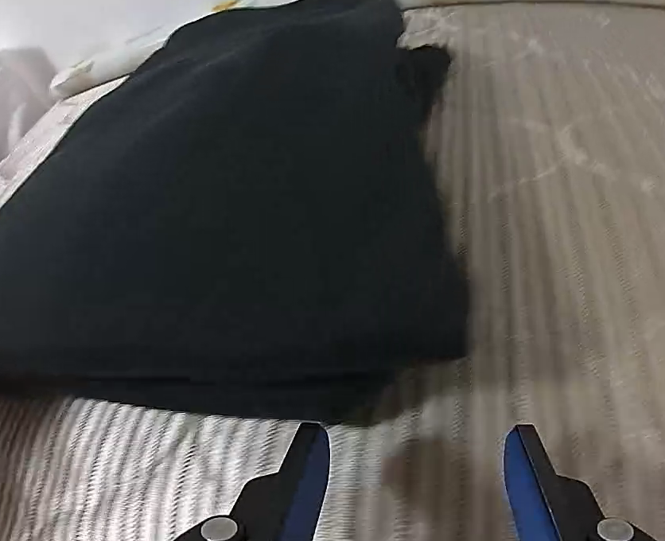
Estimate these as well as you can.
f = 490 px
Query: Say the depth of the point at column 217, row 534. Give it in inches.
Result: 2.9 in
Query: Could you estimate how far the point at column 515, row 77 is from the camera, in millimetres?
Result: 296 mm
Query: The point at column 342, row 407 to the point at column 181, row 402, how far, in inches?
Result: 2.5 in
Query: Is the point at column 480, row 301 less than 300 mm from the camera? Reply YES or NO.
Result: YES
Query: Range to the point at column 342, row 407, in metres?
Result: 0.159 m
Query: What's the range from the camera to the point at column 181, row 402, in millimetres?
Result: 178 mm
